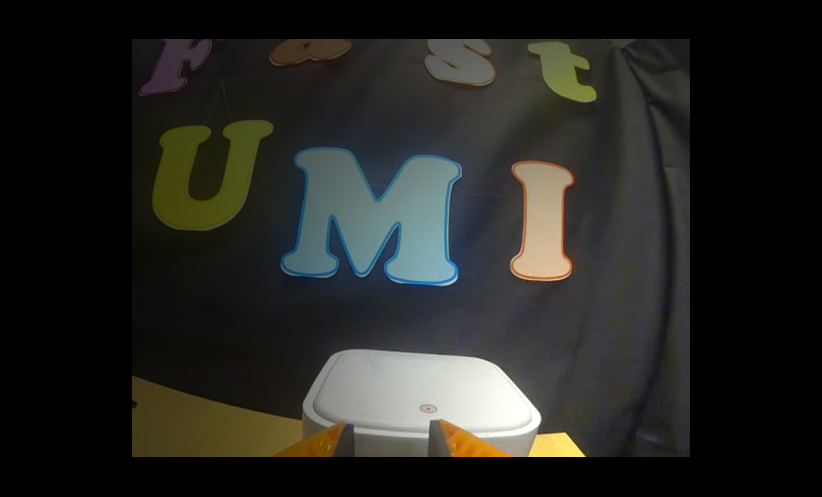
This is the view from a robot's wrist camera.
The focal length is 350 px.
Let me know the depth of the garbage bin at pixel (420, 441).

approx. 19 centimeters

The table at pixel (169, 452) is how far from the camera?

approx. 34 centimeters

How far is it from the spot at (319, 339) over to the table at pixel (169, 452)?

approx. 39 centimeters

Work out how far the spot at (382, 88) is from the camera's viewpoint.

approx. 72 centimeters

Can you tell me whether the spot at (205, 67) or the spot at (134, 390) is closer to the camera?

the spot at (134, 390)

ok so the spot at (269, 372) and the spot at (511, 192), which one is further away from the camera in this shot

the spot at (511, 192)

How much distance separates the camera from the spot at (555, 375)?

approx. 69 centimeters

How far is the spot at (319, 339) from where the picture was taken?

approx. 63 centimeters

